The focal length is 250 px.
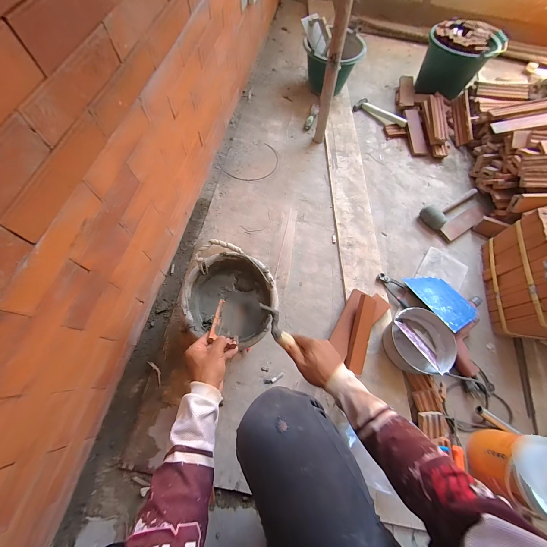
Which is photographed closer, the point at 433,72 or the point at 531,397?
the point at 531,397

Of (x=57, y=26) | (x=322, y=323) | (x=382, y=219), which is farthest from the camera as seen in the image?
(x=382, y=219)

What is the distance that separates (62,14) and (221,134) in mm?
768

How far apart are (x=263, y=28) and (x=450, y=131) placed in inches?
43.63

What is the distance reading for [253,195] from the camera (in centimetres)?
96.9

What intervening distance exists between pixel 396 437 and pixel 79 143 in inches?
27.03

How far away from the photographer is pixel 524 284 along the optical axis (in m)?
0.740

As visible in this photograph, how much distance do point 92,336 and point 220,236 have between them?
1.612 feet

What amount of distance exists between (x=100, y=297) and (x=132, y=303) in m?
0.132

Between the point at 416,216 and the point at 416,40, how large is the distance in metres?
1.199

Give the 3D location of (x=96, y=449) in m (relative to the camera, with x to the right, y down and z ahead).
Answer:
(-0.464, 0.462, 0.648)

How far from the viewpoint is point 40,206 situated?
0.374m

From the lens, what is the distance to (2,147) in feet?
1.013

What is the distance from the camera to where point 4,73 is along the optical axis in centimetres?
29.5

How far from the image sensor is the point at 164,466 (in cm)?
34.3

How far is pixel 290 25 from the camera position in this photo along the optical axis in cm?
142.4

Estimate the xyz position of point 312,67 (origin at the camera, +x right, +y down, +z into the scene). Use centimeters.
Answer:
(17.8, -94.8, 113.9)

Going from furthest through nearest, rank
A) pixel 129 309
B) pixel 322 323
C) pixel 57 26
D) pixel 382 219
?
pixel 382 219, pixel 322 323, pixel 129 309, pixel 57 26

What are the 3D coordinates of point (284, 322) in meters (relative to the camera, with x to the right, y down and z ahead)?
(0.034, 0.157, 0.793)

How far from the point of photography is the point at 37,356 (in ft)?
1.371

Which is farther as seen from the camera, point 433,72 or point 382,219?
point 433,72

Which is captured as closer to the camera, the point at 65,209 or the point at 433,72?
the point at 65,209

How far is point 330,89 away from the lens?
35.05 inches
